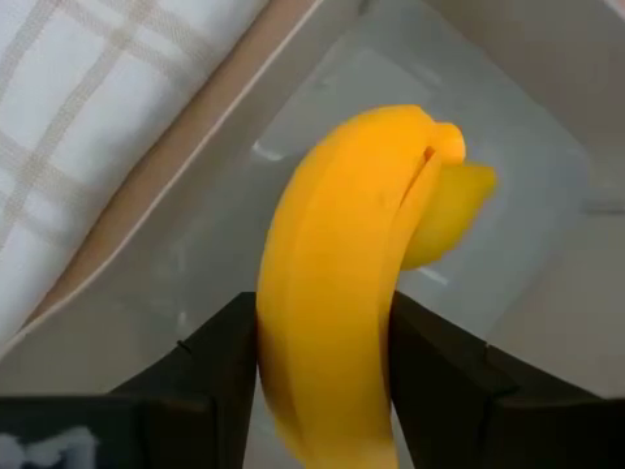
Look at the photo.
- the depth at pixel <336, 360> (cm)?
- 8.2 centimetres
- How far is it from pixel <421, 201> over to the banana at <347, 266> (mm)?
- 25 millimetres
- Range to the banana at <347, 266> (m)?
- 0.081 metres
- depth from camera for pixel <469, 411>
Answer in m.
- 0.065 metres
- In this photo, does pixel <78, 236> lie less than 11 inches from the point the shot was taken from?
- Yes
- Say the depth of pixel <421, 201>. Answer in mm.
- 93 millimetres
